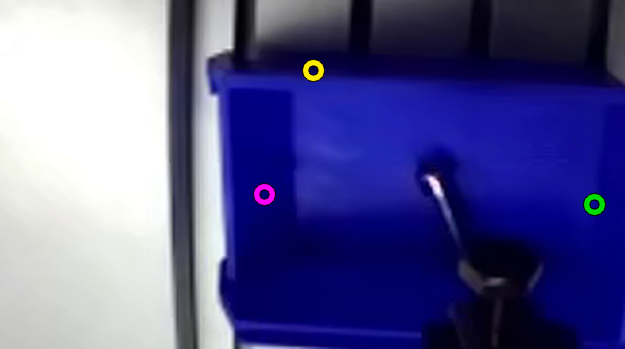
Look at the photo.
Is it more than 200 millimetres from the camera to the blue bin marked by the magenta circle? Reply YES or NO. YES
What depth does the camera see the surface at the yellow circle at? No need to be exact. 265 millimetres
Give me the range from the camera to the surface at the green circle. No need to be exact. 307 millimetres
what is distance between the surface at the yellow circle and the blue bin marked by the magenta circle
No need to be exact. 73 millimetres
